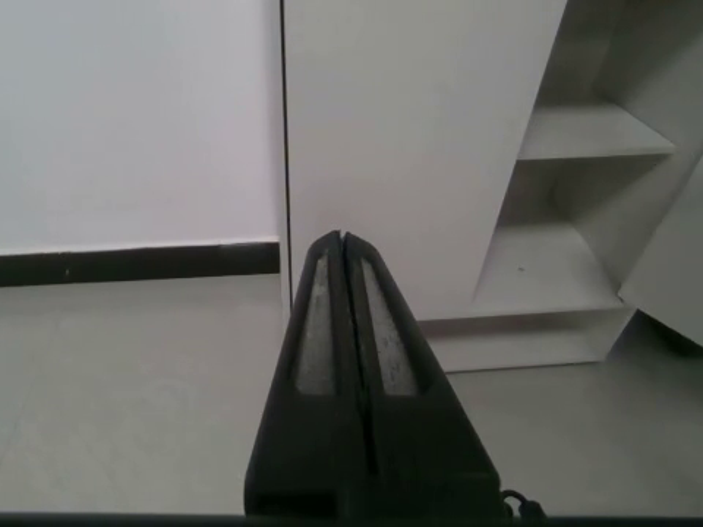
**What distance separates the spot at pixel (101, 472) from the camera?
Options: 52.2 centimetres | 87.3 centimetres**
52.2 centimetres

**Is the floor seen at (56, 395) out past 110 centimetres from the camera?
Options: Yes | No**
No

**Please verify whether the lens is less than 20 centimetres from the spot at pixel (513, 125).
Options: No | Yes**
No

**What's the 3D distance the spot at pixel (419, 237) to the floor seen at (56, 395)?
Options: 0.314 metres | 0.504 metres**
0.504 metres

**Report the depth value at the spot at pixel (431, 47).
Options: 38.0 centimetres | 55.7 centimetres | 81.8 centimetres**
38.0 centimetres

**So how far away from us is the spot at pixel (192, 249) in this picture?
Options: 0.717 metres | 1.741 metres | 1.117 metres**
0.717 metres

